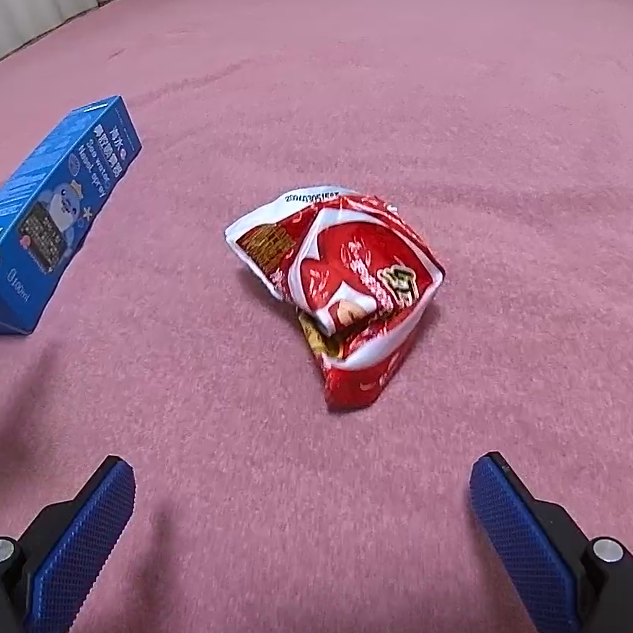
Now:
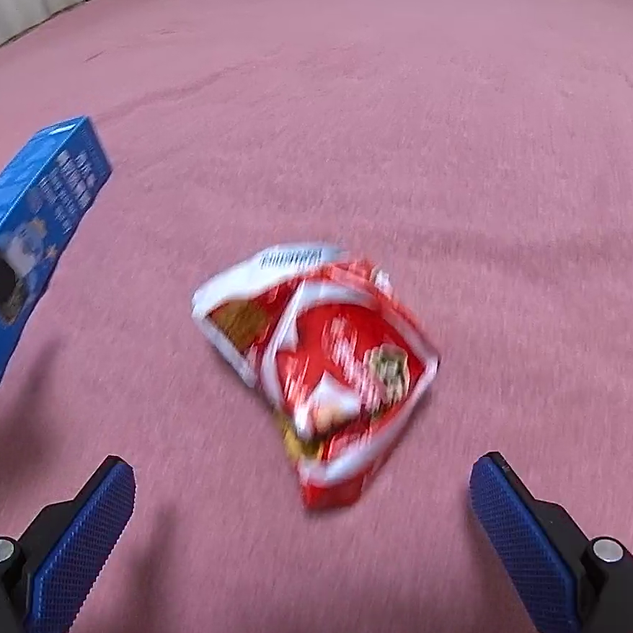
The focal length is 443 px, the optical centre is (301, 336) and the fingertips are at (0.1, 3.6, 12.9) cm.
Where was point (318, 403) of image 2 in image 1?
[338, 301]
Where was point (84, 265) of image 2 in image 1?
[119, 224]
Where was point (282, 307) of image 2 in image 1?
[306, 228]
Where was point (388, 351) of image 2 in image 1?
[399, 271]
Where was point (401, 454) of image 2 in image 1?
[414, 360]
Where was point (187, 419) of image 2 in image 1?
[218, 340]
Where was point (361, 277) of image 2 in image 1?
[374, 207]
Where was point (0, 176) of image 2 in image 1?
[37, 148]
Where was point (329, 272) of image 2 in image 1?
[346, 202]
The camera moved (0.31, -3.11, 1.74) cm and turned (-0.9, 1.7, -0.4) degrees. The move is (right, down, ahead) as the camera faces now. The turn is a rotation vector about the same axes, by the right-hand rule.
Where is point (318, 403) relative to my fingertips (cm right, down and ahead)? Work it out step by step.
In image 1: (338, 301)
Lens distortion: small
Without the rotation = (338, 301) rotated by (0.9, -1.7, 0.4) degrees = (325, 294)
Shift in y = 294 - 403 = -109 px
Pixels from centre = 294 - 336 = -42 px
Depth = (focal length * move down - pixels from centre * move ahead) / shift = (443 * (-3.11) - (-42) * 1.74) / (-109) = (-1377.73 - (-73.08)) / (-109) = -1304.65 / (-109) = 12.0 cm
Right of the camera = (x - centre x) * depth / focal length = (318 - 301) * 12.0 / 443 = 0.5 cm
Down from the camera = (y - centre y) * depth / focal length = (403 - 336) * 12.0 / 443 = 1.8 cm
Offset = (right, down, depth) - fingertips = (0.5, 1.8, 12.0) - (0.1, 3.6, 12.9) = (0.4, -1.8, -0.9) cm
If I closed now, would that point be between the fingertips? no
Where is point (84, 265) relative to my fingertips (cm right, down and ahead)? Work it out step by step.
In image 1: (119, 224)
Lens distortion: too large to triangulate
Depth by eye ≈ 21.0 cm
Right of the camera ≈ -11.4 cm
Down from the camera ≈ -3.7 cm
Offset = (right, down, depth) - fingertips = (-11.4, -3.7, 21.0) - (0.1, 3.6, 12.9) = (-11.5, -7.3, 8.1) cm
If I closed now, would that point be between the fingertips? no
